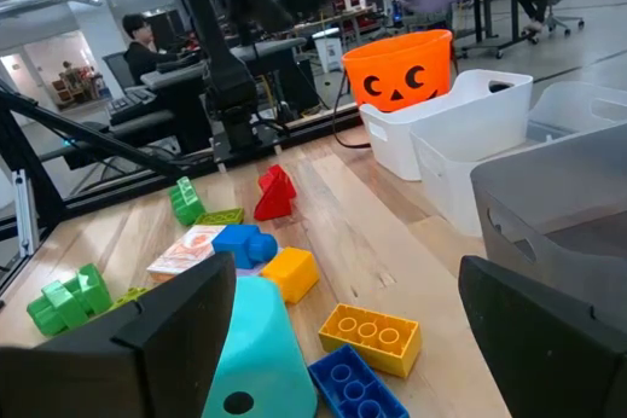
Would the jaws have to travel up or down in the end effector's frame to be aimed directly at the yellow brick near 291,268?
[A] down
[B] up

A

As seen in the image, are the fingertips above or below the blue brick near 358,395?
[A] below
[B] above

B

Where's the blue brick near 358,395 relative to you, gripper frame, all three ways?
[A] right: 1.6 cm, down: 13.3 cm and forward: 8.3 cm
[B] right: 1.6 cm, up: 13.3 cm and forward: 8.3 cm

A

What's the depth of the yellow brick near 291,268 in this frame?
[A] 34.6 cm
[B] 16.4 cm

A

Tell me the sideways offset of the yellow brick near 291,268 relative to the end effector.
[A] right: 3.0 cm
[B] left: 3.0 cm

B

